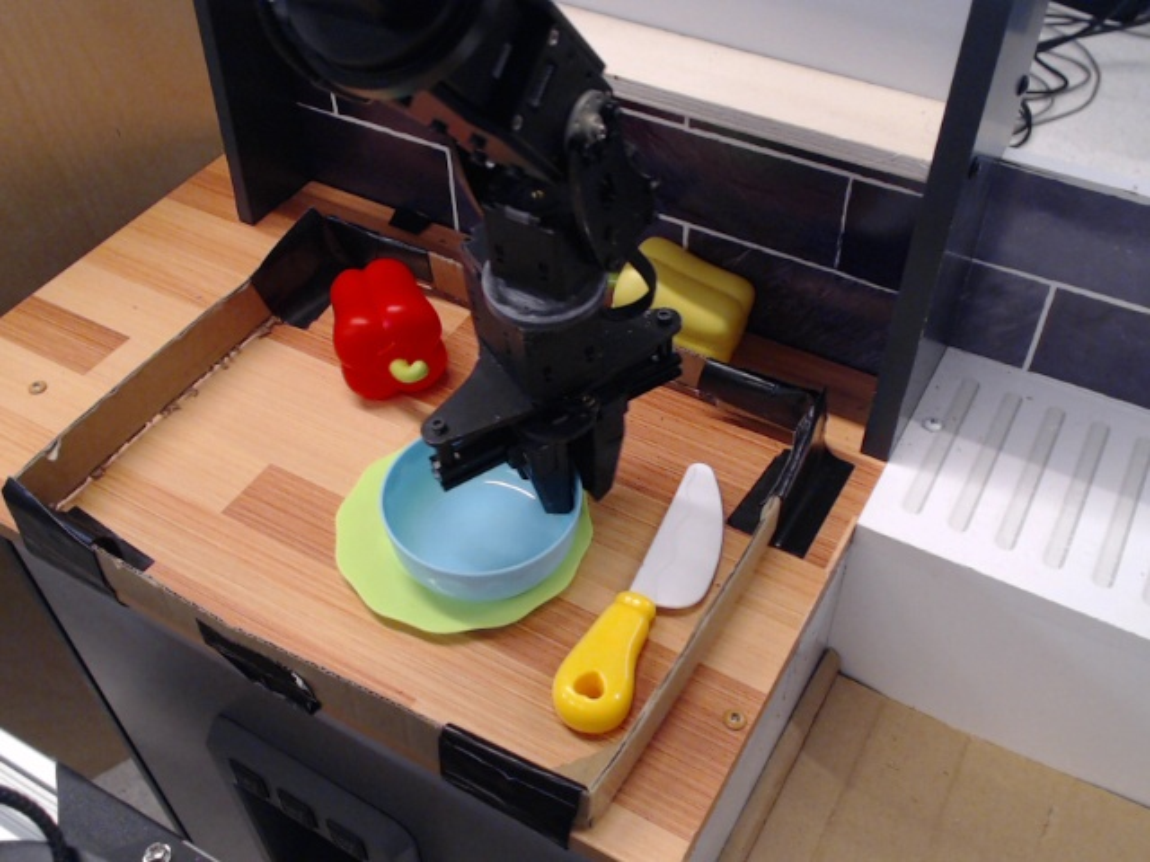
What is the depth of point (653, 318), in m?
0.394
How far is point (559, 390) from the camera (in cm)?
37.1
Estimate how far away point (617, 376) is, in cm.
40.1
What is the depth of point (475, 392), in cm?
37.6
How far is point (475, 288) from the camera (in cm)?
37.0
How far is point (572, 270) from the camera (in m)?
0.328
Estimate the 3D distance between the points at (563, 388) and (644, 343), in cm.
3.6
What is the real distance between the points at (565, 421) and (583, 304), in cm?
7.0
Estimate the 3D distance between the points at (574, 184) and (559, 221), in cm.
1.8
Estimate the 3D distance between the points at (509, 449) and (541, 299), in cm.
7.1
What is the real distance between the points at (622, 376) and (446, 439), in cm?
7.4
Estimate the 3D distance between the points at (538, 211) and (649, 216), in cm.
4.6
